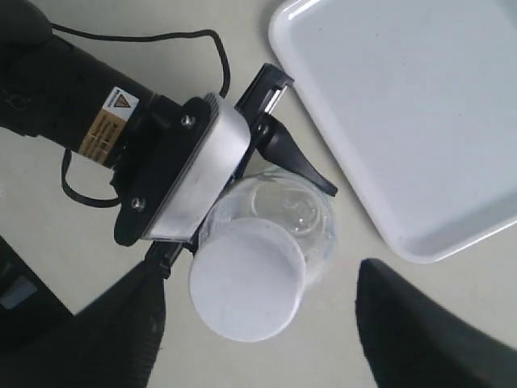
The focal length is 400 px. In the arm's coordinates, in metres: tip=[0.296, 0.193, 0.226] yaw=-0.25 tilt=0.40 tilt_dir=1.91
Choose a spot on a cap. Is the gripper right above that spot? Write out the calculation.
Cap: at (245, 279)
Going straight down, the gripper lands at: (269, 279)
Offset right in the picture ≈ -0.008 m
Offset up in the picture ≈ -0.001 m
Picture right, in the arm's axes = (cos(yaw), sin(yaw)) = (cos(-0.25), sin(-0.25)) = (0.969, -0.247)
Picture up, in the arm's axes = (-sin(yaw), cos(yaw)) = (0.247, 0.969)
Move = offset right × picture right + offset up × picture up = -0.008 × (0.969, -0.247) + (-0.001) × (0.247, 0.969) = (-0.008, 0.001) m
Target = tip + move = (0.296, 0.193) + (-0.008, 0.001) = (0.288, 0.194) m
Length of the move = √((-0.008)² + 0.001²) = 0.008 m
Lined up (within 0.02 m)? 0.008 < 0.02, so yes
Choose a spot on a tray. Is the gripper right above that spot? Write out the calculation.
Tray: at (405, 105)
Going straight down, the gripper lands at: (269, 279)
Offset right in the picture ≈ 0.072 m
Offset up in the picture ≈ 0.093 m
Picture right, in the arm's axes = (cos(yaw), sin(yaw)) = (cos(-0.25), sin(-0.25)) = (0.969, -0.247)
Picture up, in the arm's axes = (-sin(yaw), cos(yaw)) = (0.247, 0.969)
Move = offset right × picture right + offset up × picture up = 0.072 × (0.969, -0.247) + 0.093 × (0.247, 0.969) = (0.093, 0.072) m
Target = tip + move = (0.296, 0.193) + (0.093, 0.072) = (0.389, 0.265) m
Length of the move = √(0.093² + 0.072²) = 0.118 m
Lined up (within 0.02 m)? 0.118 ≥ 0.02, so no
